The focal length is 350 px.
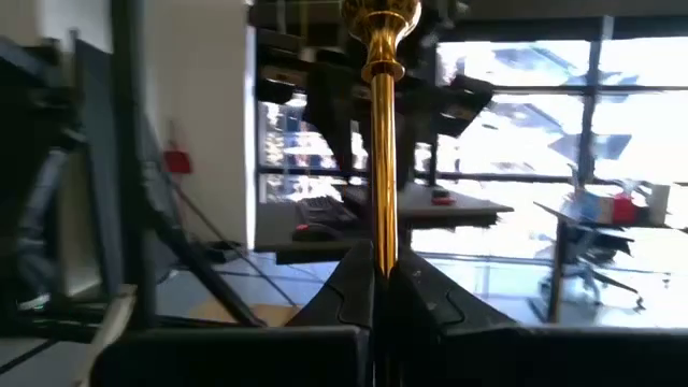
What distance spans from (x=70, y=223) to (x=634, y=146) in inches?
184.47

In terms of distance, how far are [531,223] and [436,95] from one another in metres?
3.454

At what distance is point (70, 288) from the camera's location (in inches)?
94.70

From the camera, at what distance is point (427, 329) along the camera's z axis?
63 millimetres

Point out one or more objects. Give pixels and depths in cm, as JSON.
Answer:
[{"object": "gold candle stick holder", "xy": [378, 128], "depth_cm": 9.7}]

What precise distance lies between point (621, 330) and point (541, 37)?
382.5 centimetres

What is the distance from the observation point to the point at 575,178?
10.853ft

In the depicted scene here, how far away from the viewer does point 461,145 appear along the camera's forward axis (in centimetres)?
342.8

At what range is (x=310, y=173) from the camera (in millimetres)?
3665

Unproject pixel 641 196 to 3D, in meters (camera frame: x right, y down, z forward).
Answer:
(1.594, 0.015, 1.892)

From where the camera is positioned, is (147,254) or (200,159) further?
(200,159)

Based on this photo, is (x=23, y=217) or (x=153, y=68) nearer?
(x=23, y=217)

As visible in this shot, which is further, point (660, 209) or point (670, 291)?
point (670, 291)

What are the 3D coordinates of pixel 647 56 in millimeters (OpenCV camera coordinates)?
(2692, -1247, 3129)

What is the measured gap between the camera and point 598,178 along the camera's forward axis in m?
3.296

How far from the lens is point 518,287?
9.475 feet

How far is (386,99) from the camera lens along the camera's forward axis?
9.9 cm

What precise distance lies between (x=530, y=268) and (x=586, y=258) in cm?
65.2
